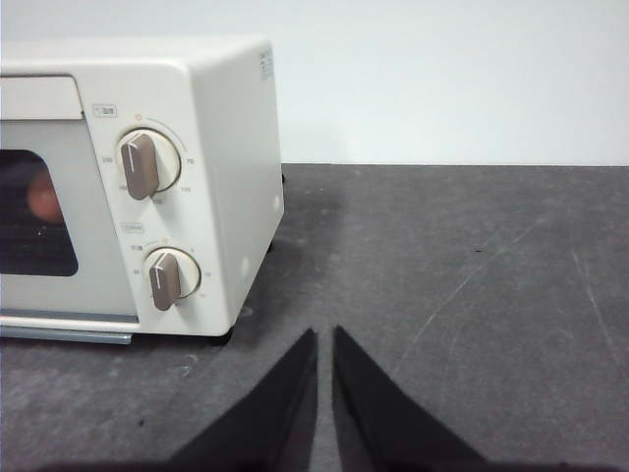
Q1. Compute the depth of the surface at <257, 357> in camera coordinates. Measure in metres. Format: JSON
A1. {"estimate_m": 0.33}

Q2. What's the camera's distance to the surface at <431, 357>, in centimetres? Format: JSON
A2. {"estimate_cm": 33}

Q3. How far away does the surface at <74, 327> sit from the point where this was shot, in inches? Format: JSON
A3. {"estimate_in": 13}

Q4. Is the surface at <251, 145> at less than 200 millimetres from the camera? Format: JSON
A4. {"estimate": false}

